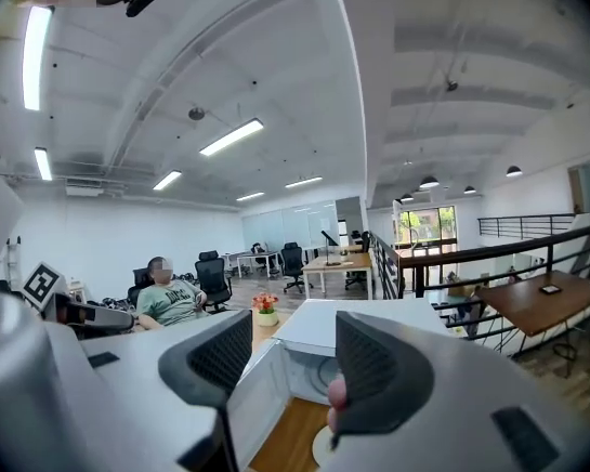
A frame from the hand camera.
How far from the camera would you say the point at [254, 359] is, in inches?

12.5 inches

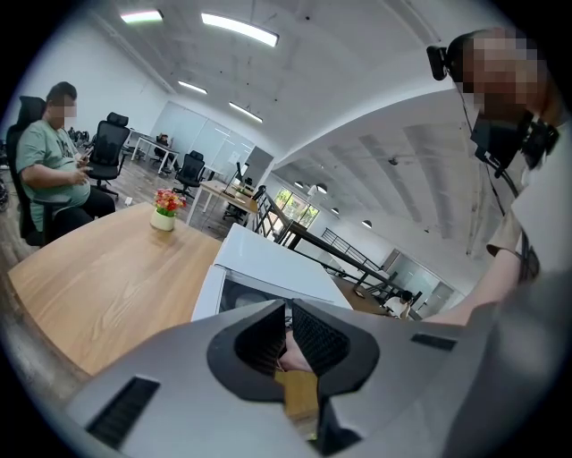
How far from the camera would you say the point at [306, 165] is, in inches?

212.6 inches

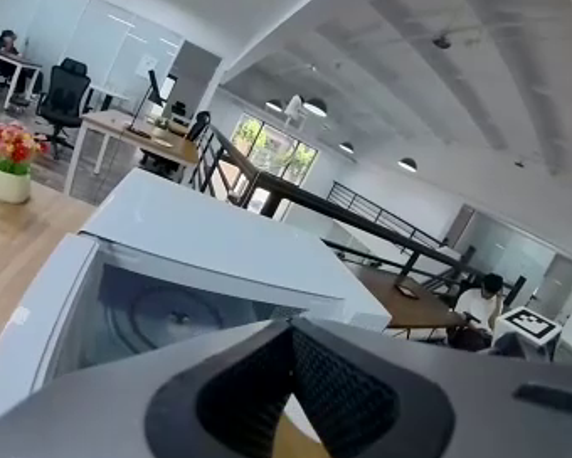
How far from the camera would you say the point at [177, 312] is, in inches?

18.3 inches

